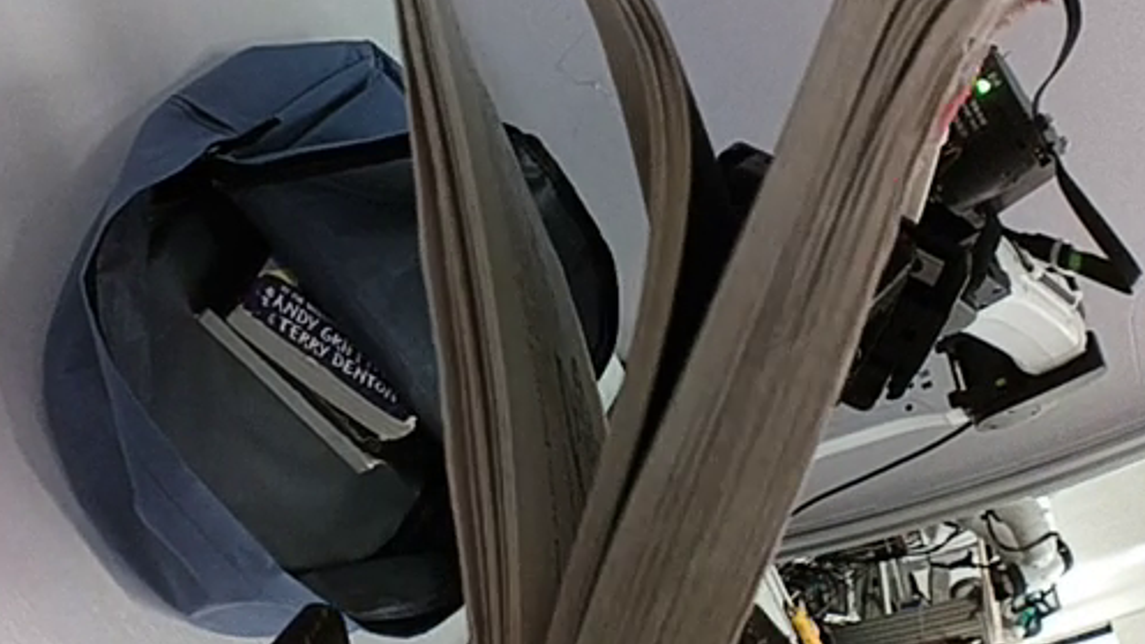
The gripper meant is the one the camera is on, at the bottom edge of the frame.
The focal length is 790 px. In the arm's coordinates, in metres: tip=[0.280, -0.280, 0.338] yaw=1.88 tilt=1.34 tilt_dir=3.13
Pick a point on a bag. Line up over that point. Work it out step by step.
Bag: pixel (280, 160)
Going straight down, the gripper lands at: (543, 635)
Error right in the picture: about 0.065 m (measured parallel to the ground, though from here the point appears left of the landing spot)
Error up in the picture: about 0.300 m
Picture right, in the arm's axes = (cos(yaw), sin(yaw)) = (cos(1.88), sin(1.88)) = (-0.304, 0.953)
Picture up, in the arm's axes = (-sin(yaw), cos(yaw)) = (-0.953, -0.304)
Move = error right * picture right + error up * picture up = 0.065 * (-0.304, 0.953) + 0.300 * (-0.953, -0.304) = (-0.306, -0.029) m
Target = tip + move = (0.280, -0.280) + (-0.306, -0.029) = (-0.026, -0.309) m
Distance to move = sqrt((-0.306)^2 + (-0.029)^2) = 0.307 m
Lined up already (within 0.02 m)? 0.307 >= 0.02, so no
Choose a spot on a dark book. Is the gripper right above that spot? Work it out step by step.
Dark book: pixel (275, 315)
Going straight down, the gripper lands at: (543, 635)
Error right in the picture: about 0.111 m (measured parallel to the ground, though from here the point appears left of the landing spot)
Error up in the picture: about 0.232 m
Picture right, in the arm's axes = (cos(yaw), sin(yaw)) = (cos(1.88), sin(1.88)) = (-0.304, 0.953)
Picture up, in the arm's axes = (-sin(yaw), cos(yaw)) = (-0.953, -0.304)
Move = error right * picture right + error up * picture up = 0.111 * (-0.304, 0.953) + 0.232 * (-0.953, -0.304) = (-0.255, 0.035) m
Target = tip + move = (0.280, -0.280) + (-0.255, 0.035) = (0.025, -0.245) m
Distance to move = sqrt((-0.255)^2 + 0.035^2) = 0.257 m
Lined up (within 0.02 m)? 0.257 >= 0.02, so no
